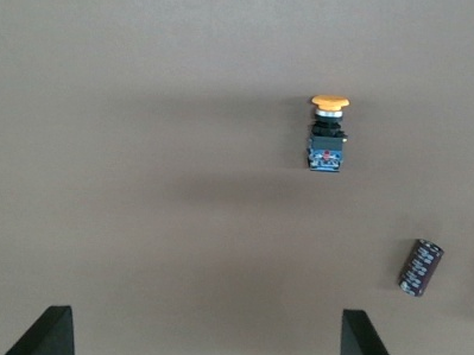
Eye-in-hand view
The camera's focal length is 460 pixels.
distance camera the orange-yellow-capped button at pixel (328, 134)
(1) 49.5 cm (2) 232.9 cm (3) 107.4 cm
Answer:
(1) 49.5 cm
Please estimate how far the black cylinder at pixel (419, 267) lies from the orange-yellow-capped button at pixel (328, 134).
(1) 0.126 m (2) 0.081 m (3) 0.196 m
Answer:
(3) 0.196 m
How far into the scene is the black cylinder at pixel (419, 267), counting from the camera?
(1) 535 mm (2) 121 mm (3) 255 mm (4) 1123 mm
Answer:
(1) 535 mm
